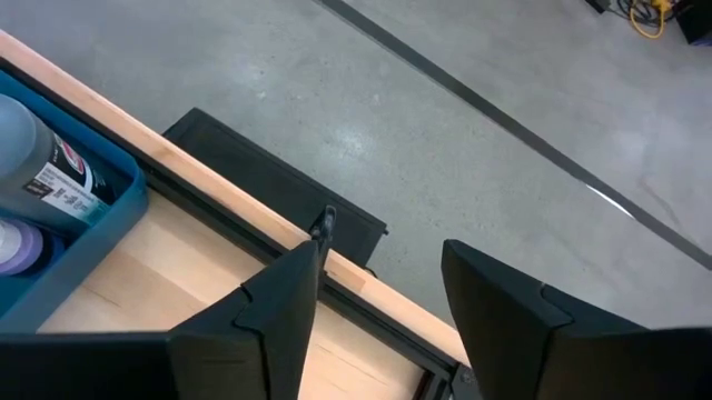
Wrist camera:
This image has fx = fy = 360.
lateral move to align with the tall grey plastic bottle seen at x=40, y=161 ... 17.0 centimetres left.
